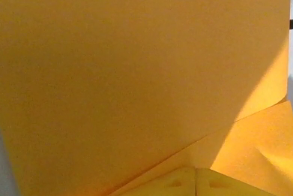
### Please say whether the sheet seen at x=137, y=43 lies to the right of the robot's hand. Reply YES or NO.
NO

